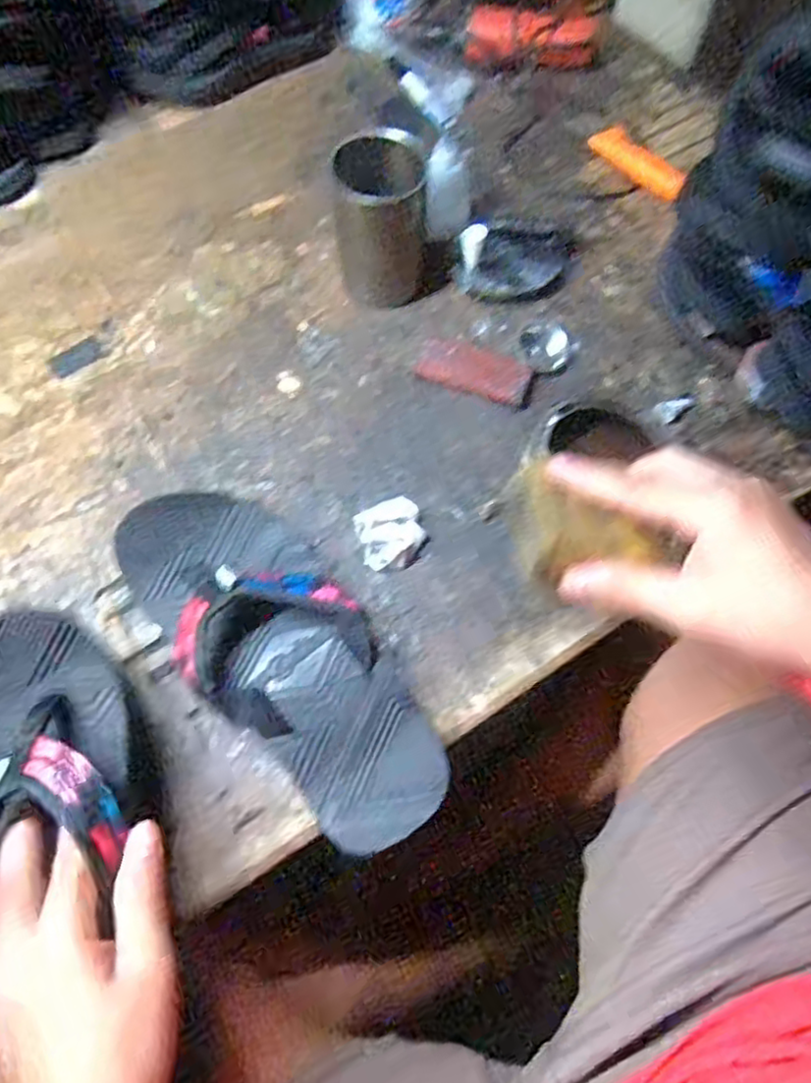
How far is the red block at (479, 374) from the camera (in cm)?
54.7
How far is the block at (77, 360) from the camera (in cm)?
57.1
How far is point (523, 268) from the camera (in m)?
0.565
